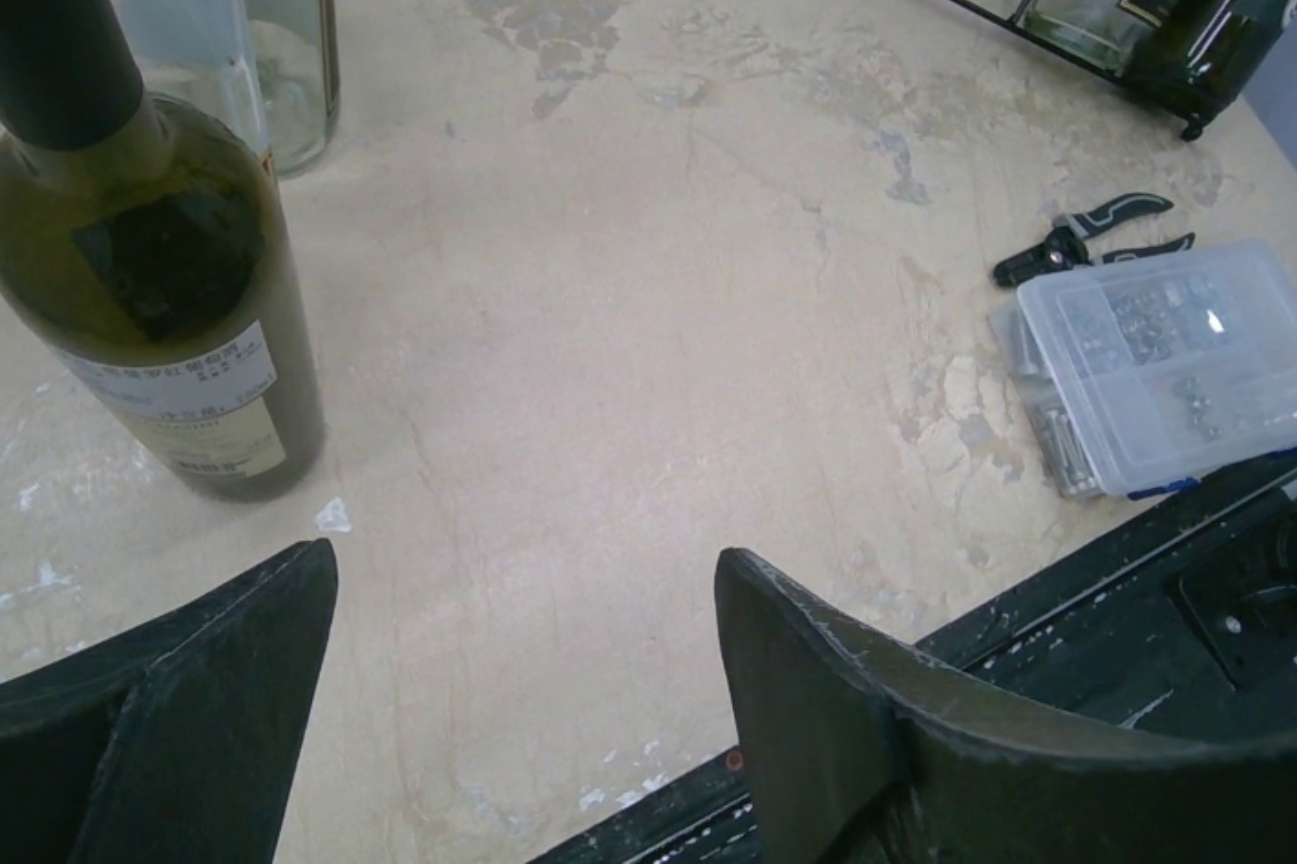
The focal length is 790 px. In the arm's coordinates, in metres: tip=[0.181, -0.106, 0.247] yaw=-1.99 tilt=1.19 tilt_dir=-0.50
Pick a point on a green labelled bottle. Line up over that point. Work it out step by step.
Green labelled bottle: at (130, 220)
Where the gripper would land: (443, 647)
Gap right in the image: about -0.090 m
Gap up in the image: about 0.079 m
Image right, in the arm's axes = (cos(yaw), sin(yaw)) = (cos(-1.99), sin(-1.99)) = (-0.407, -0.913)
Image up, in the arm's axes = (-sin(yaw), cos(yaw)) = (0.913, -0.407)
Move = gap right * image right + gap up * image up = -0.090 * (-0.407, -0.913) + 0.079 * (0.913, -0.407) = (0.109, 0.050) m
New position = tip + move = (0.181, -0.106) + (0.109, 0.050) = (0.290, -0.056) m
Length of the move = sqrt(0.109^2 + 0.050^2) = 0.120 m
Lined up already (within 0.02 m)? 0.120 >= 0.02, so no
